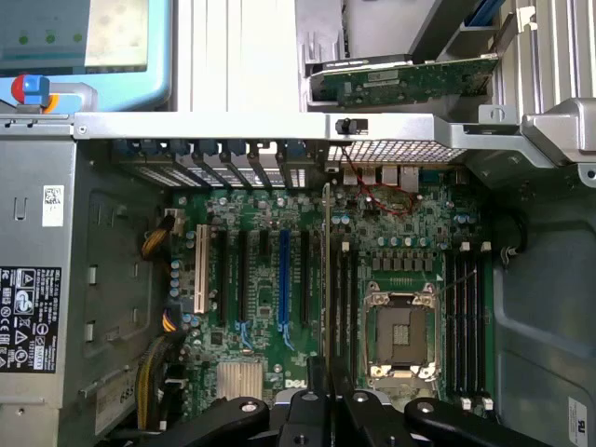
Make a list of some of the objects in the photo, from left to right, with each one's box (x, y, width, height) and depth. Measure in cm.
1. green expansion card: [169, 171, 325, 247]; 36.9 cm
2. green expansion card: [311, 54, 187, 53]; 33.4 cm

